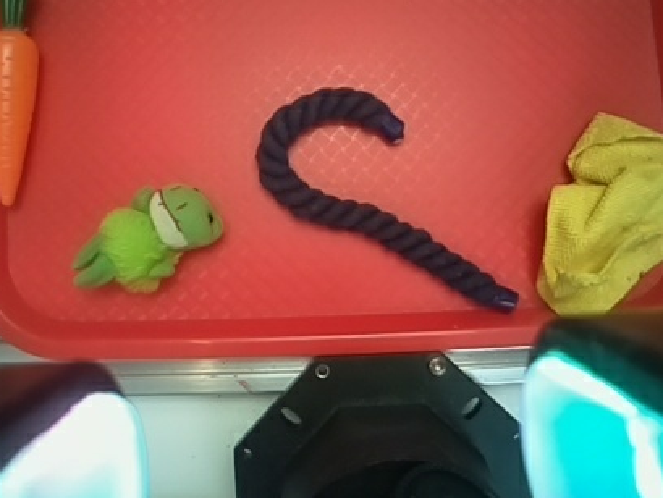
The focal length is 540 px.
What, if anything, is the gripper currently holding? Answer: Nothing
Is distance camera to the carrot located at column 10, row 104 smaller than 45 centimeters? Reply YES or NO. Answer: YES.
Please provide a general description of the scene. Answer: A red tray holds a curved length of dark twisted rope, a small green toy animal, an orange carrot and a crumpled yellow cloth. Parts of a robotic gripper are visible along the lower edge of the image, beyond the rim of the tray.
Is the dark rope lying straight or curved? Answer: Curved into a hook shape
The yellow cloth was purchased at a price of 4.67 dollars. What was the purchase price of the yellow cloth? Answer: The yellow cloth was purchased for 4.67 dollars.
